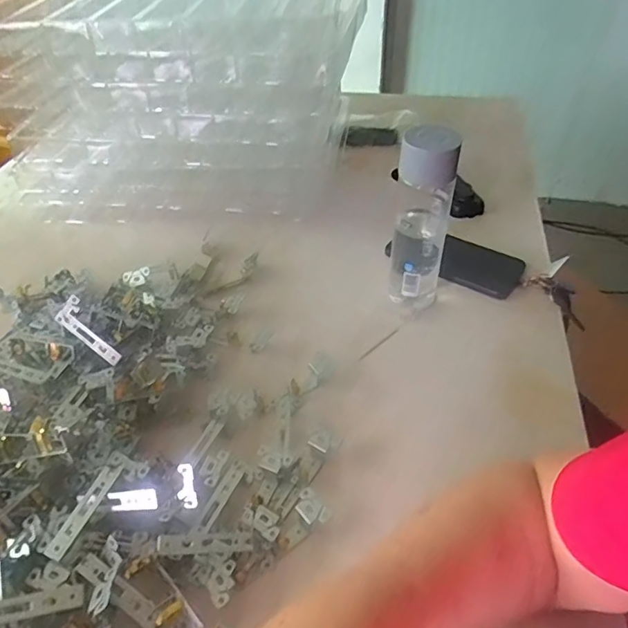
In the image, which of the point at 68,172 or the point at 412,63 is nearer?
the point at 68,172

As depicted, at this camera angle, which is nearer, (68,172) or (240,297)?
(240,297)

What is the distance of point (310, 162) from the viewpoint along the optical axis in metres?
0.66

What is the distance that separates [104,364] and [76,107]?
34.6 cm

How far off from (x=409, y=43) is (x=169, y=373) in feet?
6.10

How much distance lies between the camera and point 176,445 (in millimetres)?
487

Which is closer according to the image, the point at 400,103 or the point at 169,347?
the point at 169,347

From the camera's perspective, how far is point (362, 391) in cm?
52.2

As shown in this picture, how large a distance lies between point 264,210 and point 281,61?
0.645ft

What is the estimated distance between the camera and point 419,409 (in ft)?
1.67

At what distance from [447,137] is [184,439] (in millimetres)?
378

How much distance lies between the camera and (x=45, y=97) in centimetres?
62.6

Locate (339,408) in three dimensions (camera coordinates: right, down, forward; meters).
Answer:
(0.025, 0.093, 0.500)

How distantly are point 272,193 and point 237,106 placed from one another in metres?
0.12

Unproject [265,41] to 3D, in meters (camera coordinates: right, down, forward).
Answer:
(-0.052, -0.295, 0.546)

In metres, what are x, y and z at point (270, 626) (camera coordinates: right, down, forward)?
(-0.020, 0.143, 0.231)

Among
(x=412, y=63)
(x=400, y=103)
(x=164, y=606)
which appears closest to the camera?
(x=164, y=606)

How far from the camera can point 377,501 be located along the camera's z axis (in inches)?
17.07

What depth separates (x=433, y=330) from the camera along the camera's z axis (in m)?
0.57

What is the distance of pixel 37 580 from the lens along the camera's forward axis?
35.7cm

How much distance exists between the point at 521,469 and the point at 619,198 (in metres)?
2.42

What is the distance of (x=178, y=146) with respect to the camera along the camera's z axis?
64.9 centimetres

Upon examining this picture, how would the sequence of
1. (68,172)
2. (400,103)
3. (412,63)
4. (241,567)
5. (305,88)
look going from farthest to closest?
(412,63), (400,103), (68,172), (305,88), (241,567)
